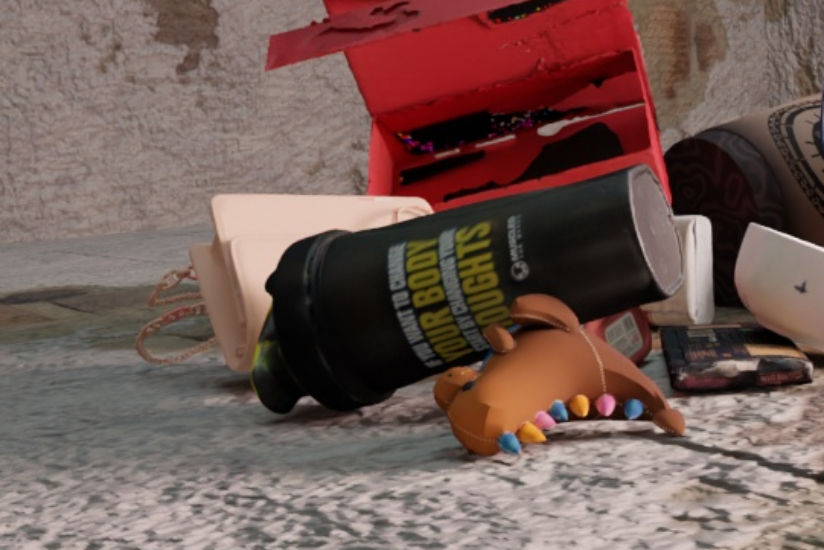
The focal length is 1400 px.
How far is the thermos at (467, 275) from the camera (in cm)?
71.0
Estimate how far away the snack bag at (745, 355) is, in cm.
78.3
